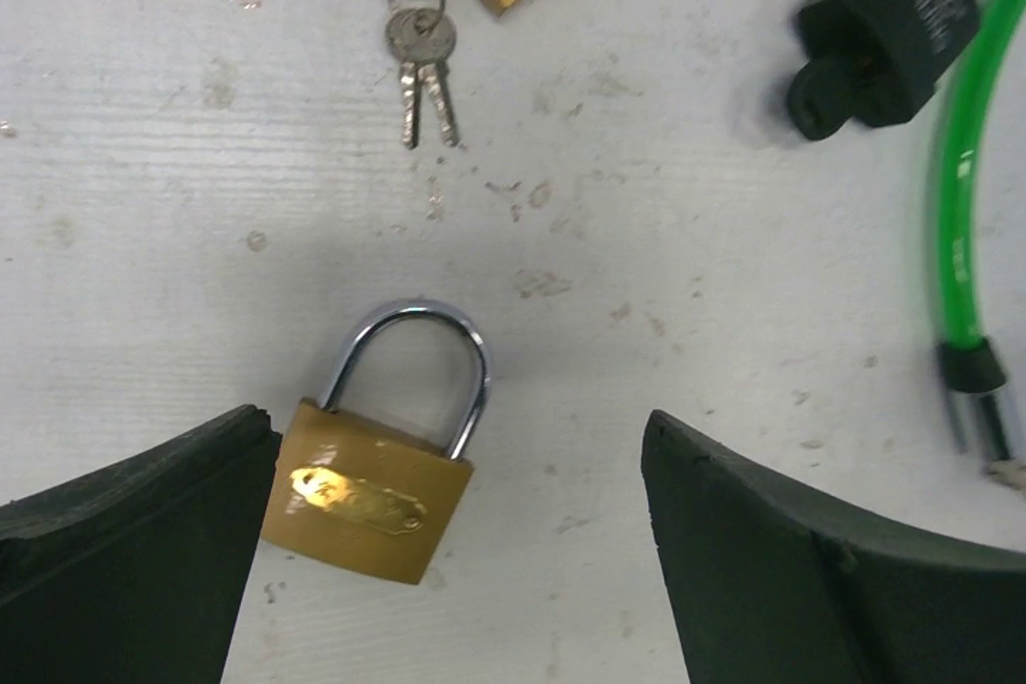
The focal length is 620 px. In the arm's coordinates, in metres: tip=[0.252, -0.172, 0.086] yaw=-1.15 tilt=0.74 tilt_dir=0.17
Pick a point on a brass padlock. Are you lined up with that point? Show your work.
Brass padlock: at (369, 485)
Going straight down, the gripper lands at: (414, 359)
Offset right in the image: about -0.018 m
Offset up in the image: about -0.041 m
Image right, in the arm's axes = (cos(yaw), sin(yaw)) = (cos(-1.15), sin(-1.15)) = (0.408, -0.913)
Image up, in the arm's axes = (-sin(yaw), cos(yaw)) = (0.913, 0.408)
Move = offset right * image right + offset up * image up = -0.018 * (0.408, -0.913) + (-0.041) * (0.913, 0.408) = (-0.045, 0.000) m
Goal = tip + move = (0.252, -0.172) + (-0.045, 0.000) = (0.207, -0.172) m
Distance to move = sqrt((-0.045)^2 + 0.000^2) = 0.045 m
Lined up (within 0.02 m)? 0.045 >= 0.02, so no
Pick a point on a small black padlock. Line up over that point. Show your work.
Small black padlock: at (882, 43)
Going straight down, the gripper lands at: (414, 359)
Offset right in the image: about 0.158 m
Offset up in the image: about 0.111 m
Image right, in the arm's axes = (cos(yaw), sin(yaw)) = (cos(-1.15), sin(-1.15)) = (0.408, -0.913)
Image up, in the arm's axes = (-sin(yaw), cos(yaw)) = (0.913, 0.408)
Move = offset right * image right + offset up * image up = 0.158 * (0.408, -0.913) + 0.111 * (0.913, 0.408) = (0.166, -0.099) m
Goal = tip + move = (0.252, -0.172) + (0.166, -0.099) = (0.418, -0.271) m
Distance to move = sqrt(0.166^2 + (-0.099)^2) = 0.193 m
Lined up before the move (within 0.02 m)? 0.193 >= 0.02, so no
